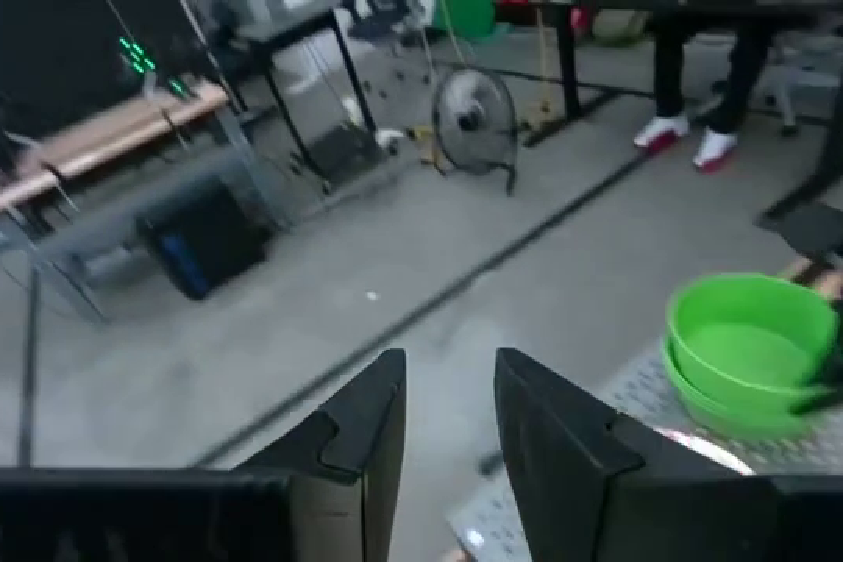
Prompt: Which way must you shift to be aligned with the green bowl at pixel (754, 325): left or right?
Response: right

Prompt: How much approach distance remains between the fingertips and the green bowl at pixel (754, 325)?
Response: 30 cm

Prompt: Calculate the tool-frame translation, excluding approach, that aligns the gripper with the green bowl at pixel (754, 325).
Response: right by 29 cm, then down by 12 cm

